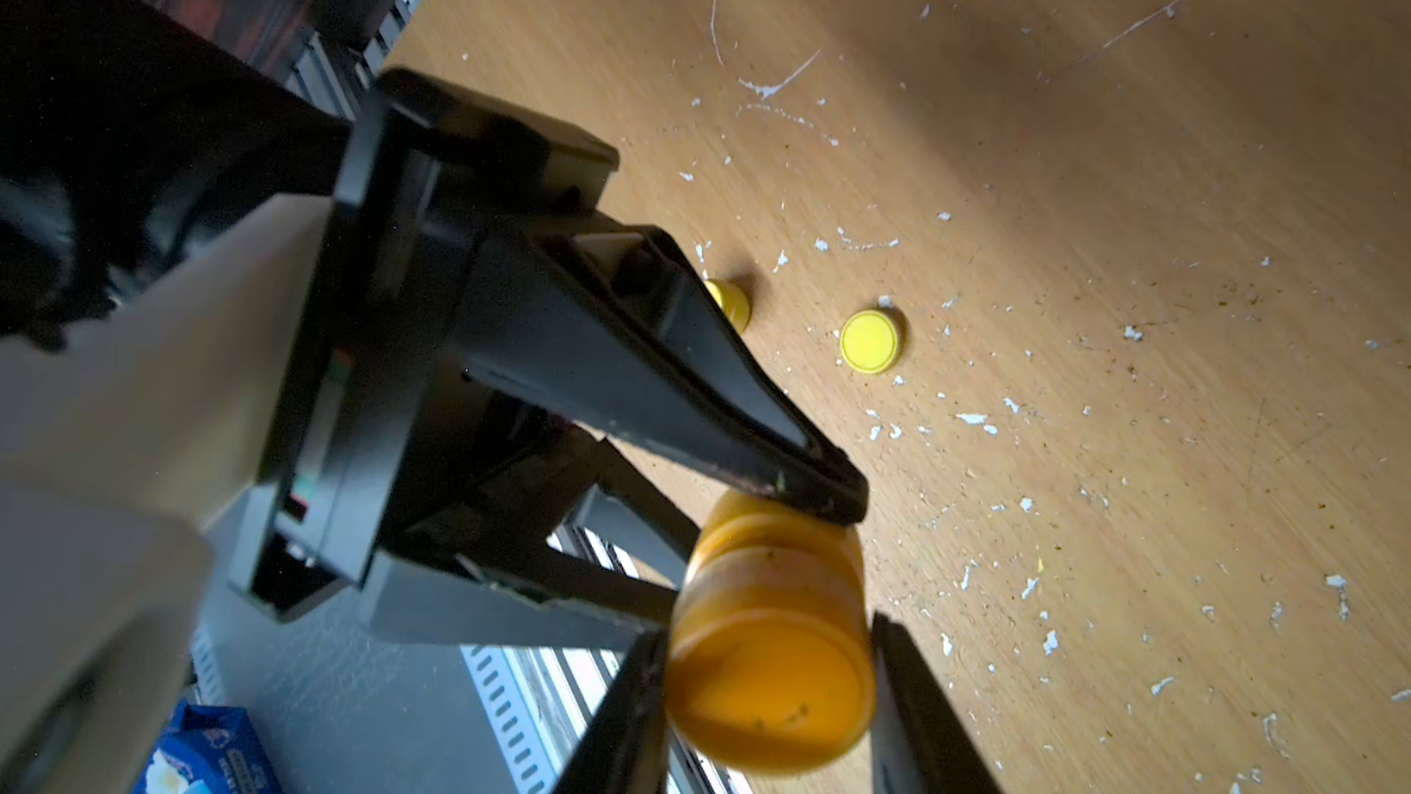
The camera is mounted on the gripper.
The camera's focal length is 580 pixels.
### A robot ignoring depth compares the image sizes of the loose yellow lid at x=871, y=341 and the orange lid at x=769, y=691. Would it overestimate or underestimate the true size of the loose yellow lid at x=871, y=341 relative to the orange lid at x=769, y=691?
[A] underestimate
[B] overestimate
[A] underestimate

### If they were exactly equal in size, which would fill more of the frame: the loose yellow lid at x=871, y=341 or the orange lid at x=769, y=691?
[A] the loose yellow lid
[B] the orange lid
[B] the orange lid

